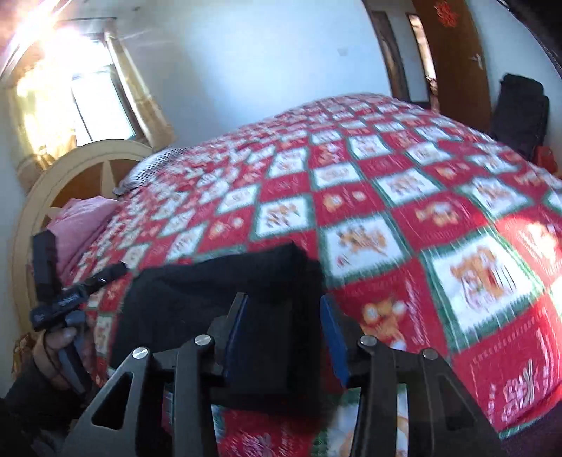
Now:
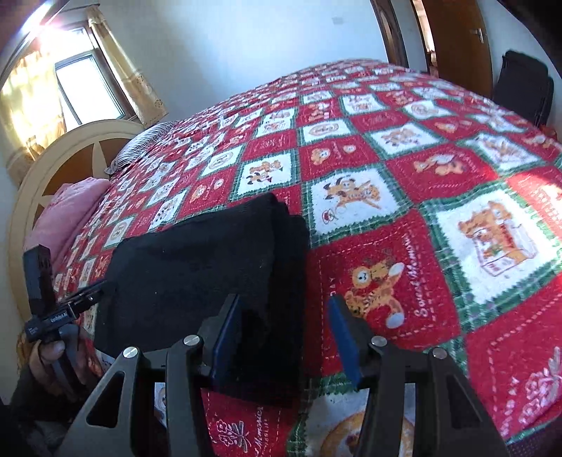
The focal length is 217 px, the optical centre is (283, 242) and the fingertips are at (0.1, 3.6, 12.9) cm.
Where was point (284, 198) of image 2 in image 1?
[302, 243]
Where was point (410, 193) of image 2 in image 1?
[411, 241]
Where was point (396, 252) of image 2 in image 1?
[399, 293]
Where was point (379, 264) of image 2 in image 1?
[385, 302]
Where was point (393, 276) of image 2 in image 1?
[396, 312]
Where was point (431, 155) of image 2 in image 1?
[430, 204]
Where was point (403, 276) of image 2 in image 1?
[404, 312]
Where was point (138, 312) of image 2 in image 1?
[157, 337]
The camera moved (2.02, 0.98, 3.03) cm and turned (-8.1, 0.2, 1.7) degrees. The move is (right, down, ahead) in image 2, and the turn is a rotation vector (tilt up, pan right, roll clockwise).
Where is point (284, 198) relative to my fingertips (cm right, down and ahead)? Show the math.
In image 1: (302, 243)
Lens distortion: small
With the camera's turn undone = (302, 243) rotated by (8.1, -0.2, -1.7) degrees = (301, 212)
Disparity in x = 301 − 284 = 17 px
Pixels from centre = 301 − 283 = 18 px
Depth = (focal length × move right − pixels from centre × move ahead) / disparity = (217 × 2.02 − 18 × 3.03) / 17 = (438.34 − 54.54) / 17 = 383.8 / 17 = 22.6 cm
Right of the camera = (x − centre x) × depth / focal length = (284 − 283) × 22.6 / 217 = 0.1 cm
Down from the camera = (y − centre y) × depth / focal length = (198 − 242) × 22.6 / 217 = -4.6 cm
From the fingertips = (right, down, depth) − fingertips = (0.1, -4.6, 22.6) − (0.1, 3.6, 12.9) = (0.0, -8.2, 9.7) cm
Would the fingertips close on that exact spot? no
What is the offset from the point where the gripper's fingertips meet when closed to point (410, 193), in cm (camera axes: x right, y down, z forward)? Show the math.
In image 1: (411, 241)
Lens distortion: too large to triangulate
Estimated depth ≈ 15.3 cm
Right of the camera ≈ 10.4 cm
Down from the camera ≈ -4.0 cm
From the fingertips = (right, down, depth) − fingertips = (10.4, -4.0, 15.3) − (0.1, 3.6, 12.9) = (10.3, -7.6, 2.4) cm
Would the fingertips close on that exact spot? no
